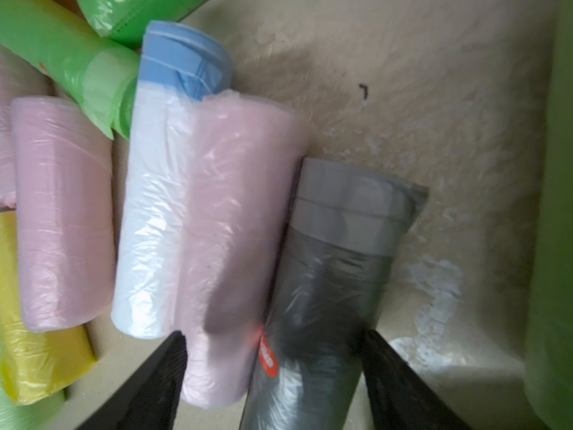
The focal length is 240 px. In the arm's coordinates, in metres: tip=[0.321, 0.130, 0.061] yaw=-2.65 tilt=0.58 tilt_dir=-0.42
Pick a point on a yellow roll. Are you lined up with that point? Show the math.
Yellow roll: at (44, 360)
Going straight down, the gripper lands at: (278, 345)
Gap right in the picture ~ -0.187 m
Gap up in the picture ~ -0.052 m
Picture right, in the arm's axes = (cos(yaw), sin(yaw)) = (cos(-2.65), sin(-2.65)) = (-0.882, -0.472)
Picture up, in the arm's axes = (-sin(yaw), cos(yaw)) = (0.472, -0.882)
Move = gap right * picture right + gap up * picture up = -0.187 * (-0.882, -0.472) + (-0.052) * (0.472, -0.882) = (0.140, 0.134) m
New position = tip + move = (0.321, 0.130) + (0.140, 0.134) = (0.461, 0.264) m
Distance to move = sqrt(0.140**2 + 0.134**2) = 0.194 m
Lined up (within 0.02 m)? 0.194 >= 0.02, so no
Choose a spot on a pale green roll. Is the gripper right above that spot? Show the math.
Pale green roll: at (92, 66)
Going straight down, the gripper lands at: (278, 345)
Gap right in the picture ~ -0.110 m
Gap up in the picture ~ 0.126 m
Picture right, in the arm's axes = (cos(yaw), sin(yaw)) = (cos(-2.65), sin(-2.65)) = (-0.882, -0.472)
Picture up, in the arm's axes = (-sin(yaw), cos(yaw)) = (0.472, -0.882)
Move = gap right * picture right + gap up * picture up = -0.110 * (-0.882, -0.472) + 0.126 * (0.472, -0.882) = (0.156, -0.059) m
New position = tip + move = (0.321, 0.130) + (0.156, -0.059) = (0.477, 0.071) m
Distance to move = sqrt(0.156**2 + (-0.059)**2) = 0.167 m
Lined up (within 0.02 m)? 0.167 >= 0.02, so no
